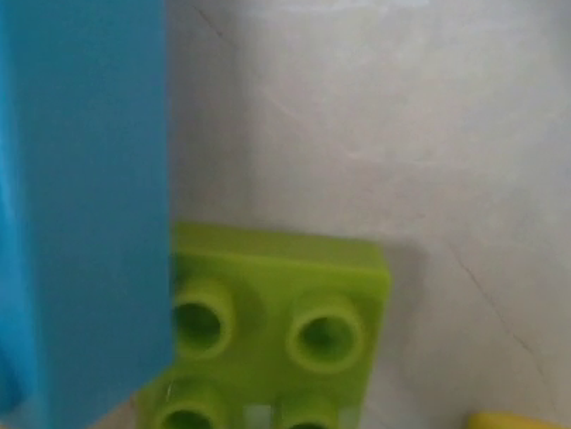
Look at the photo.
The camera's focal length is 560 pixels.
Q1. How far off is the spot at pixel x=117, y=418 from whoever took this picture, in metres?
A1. 0.09

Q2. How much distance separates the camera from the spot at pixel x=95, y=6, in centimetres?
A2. 5

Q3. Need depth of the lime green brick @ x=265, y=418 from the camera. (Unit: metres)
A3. 0.08

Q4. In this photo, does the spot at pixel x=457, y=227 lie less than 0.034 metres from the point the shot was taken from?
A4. No

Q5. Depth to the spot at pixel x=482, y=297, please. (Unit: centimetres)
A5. 8

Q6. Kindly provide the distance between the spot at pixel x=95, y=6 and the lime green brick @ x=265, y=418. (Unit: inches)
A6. 2

